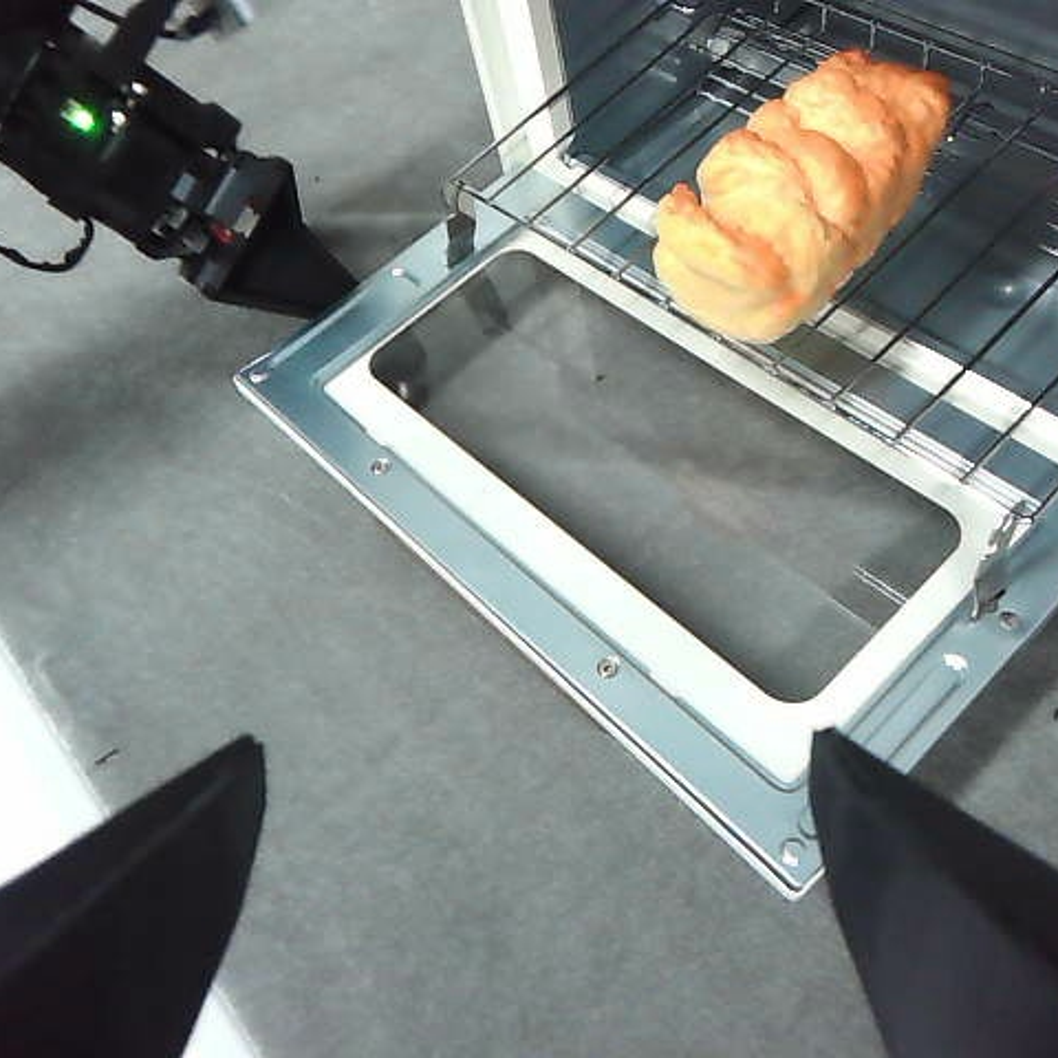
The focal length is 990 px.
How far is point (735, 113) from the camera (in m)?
0.473
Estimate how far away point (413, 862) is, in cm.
33.8
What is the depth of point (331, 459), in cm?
39.4
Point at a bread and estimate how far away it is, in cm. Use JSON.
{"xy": [805, 188], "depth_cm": 29.6}
